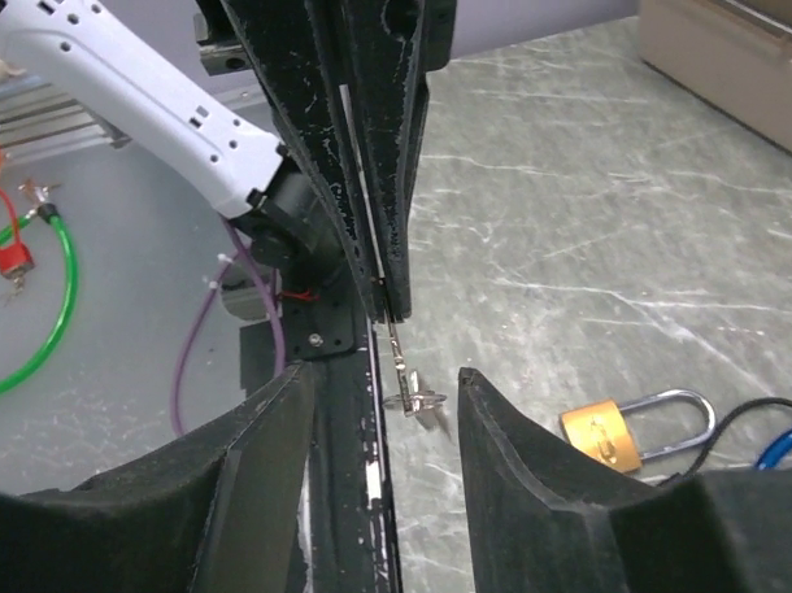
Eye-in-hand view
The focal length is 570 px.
**Would the gripper have to move left or right to meet the padlock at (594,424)?**
Right

**Robot self-check: advance 8.2 in in gripper direction; still short of the padlock? True or false?**
False

